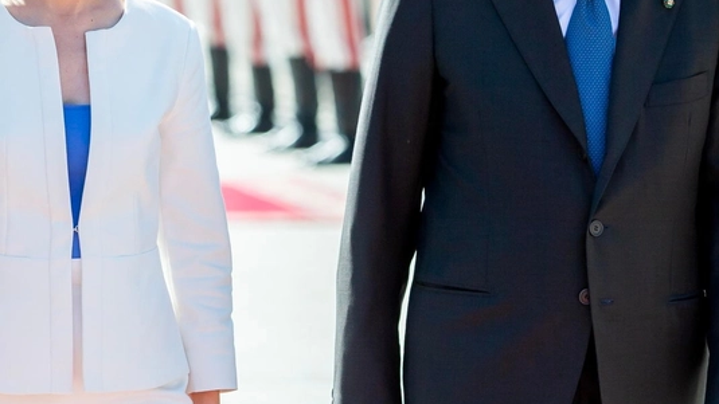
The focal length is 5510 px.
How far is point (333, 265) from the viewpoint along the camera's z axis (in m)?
21.2

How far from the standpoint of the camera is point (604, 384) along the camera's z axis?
7.31 metres

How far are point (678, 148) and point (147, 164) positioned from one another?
744 millimetres

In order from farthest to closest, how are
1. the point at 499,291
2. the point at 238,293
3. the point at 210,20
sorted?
the point at 210,20
the point at 238,293
the point at 499,291

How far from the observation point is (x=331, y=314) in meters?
18.9

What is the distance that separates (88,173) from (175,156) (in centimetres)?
22

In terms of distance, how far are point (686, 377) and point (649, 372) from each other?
12 centimetres

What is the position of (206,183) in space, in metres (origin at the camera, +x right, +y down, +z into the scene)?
(-0.21, -0.03, 7.65)

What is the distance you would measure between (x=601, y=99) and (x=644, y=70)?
79 millimetres

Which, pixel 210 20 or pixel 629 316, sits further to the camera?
pixel 210 20

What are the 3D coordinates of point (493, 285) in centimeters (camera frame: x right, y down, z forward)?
(18, 11, 732)

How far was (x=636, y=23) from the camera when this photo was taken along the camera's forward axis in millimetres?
7382

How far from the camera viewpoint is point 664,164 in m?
7.34

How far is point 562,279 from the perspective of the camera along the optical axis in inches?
288

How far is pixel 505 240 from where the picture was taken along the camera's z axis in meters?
7.31

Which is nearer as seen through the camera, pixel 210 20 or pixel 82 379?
pixel 82 379

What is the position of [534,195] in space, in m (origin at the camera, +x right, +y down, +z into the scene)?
(0.23, -0.01, 7.28)

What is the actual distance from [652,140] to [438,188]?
315 mm

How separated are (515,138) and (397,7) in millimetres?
274

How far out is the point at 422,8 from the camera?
7407 mm

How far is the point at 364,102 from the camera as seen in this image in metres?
7.57

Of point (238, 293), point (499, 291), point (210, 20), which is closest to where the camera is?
point (499, 291)
